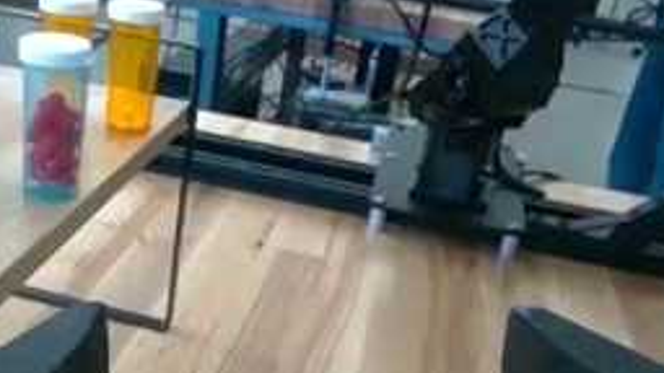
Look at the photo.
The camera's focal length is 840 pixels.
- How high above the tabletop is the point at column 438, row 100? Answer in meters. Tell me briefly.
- It's 0.106 meters up.
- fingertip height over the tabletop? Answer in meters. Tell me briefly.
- The drop is 0.230 meters.
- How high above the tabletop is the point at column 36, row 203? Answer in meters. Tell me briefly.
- Its height is 0.146 meters.
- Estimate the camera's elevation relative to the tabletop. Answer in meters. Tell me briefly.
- It's 0.291 meters up.
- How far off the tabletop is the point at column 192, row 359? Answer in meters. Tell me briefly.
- Its height is 0.000 meters.
